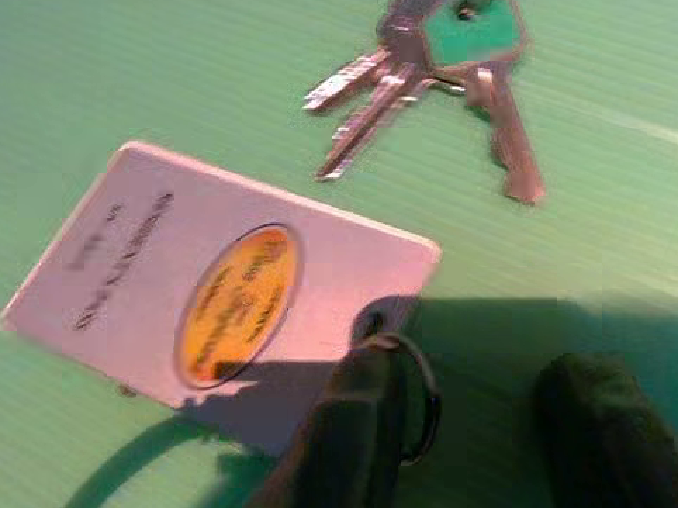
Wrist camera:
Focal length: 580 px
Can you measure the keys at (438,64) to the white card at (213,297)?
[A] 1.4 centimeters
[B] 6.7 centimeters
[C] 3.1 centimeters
[B] 6.7 centimeters
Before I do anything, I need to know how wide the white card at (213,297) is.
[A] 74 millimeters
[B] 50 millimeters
[B] 50 millimeters
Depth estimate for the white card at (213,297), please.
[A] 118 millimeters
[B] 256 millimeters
[A] 118 millimeters
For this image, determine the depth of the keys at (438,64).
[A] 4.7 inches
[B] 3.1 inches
[A] 4.7 inches
